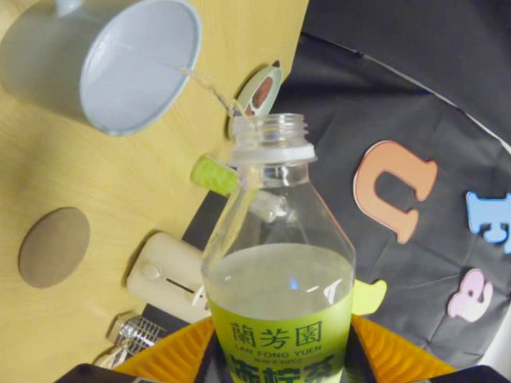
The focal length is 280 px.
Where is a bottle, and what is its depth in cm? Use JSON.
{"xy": [277, 253], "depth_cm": 9.9}
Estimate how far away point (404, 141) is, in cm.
85.0
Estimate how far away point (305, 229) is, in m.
0.103
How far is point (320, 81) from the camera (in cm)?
81.3
